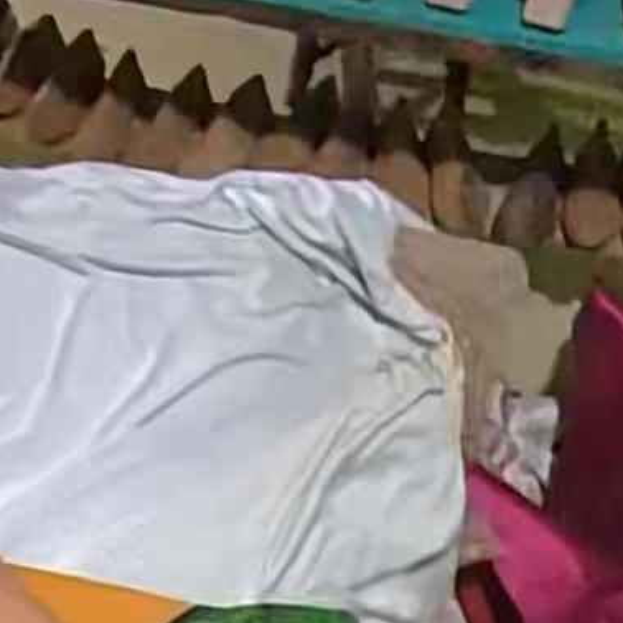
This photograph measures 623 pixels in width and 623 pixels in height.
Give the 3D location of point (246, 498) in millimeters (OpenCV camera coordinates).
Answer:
(-47, 134, 817)

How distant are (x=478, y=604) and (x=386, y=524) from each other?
232 millimetres

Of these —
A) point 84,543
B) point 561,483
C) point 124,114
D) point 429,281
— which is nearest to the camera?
point 84,543

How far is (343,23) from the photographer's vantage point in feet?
3.975

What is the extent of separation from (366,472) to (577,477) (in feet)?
1.703

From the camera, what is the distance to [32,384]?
78.4 centimetres

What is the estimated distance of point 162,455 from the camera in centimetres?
80.2

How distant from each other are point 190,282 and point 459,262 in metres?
0.276

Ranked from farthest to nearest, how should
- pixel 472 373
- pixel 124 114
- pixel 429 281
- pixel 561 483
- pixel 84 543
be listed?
pixel 124 114, pixel 561 483, pixel 472 373, pixel 429 281, pixel 84 543

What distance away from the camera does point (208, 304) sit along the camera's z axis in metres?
0.855

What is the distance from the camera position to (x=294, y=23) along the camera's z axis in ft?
3.848

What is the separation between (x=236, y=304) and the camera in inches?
34.17

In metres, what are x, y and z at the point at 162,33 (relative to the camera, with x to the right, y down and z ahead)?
(-0.218, -0.406, 1.633)

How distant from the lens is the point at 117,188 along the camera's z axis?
952mm

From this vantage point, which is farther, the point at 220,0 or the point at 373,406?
the point at 220,0

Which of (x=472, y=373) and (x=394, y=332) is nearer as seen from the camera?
(x=394, y=332)

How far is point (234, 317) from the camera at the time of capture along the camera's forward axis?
0.863 meters

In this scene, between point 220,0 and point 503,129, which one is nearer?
point 220,0

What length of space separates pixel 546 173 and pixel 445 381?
2.529ft

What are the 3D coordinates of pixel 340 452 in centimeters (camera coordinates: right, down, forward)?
(2.2, 10.8, 87.7)

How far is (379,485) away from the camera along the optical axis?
2.955 ft

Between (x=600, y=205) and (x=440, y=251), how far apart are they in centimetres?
62.2

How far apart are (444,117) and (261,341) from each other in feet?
4.618
